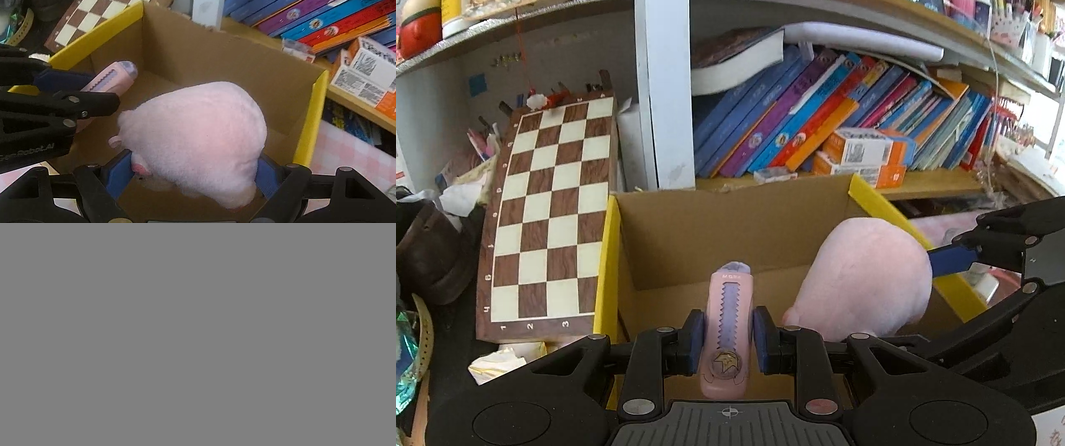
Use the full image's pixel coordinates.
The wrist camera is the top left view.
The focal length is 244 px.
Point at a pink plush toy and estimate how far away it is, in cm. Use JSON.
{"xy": [199, 133], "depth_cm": 11.6}
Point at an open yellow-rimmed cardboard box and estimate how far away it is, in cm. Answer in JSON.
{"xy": [219, 48], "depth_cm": 26.9}
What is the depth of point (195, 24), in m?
0.265
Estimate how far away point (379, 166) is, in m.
0.268
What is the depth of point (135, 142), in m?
0.128
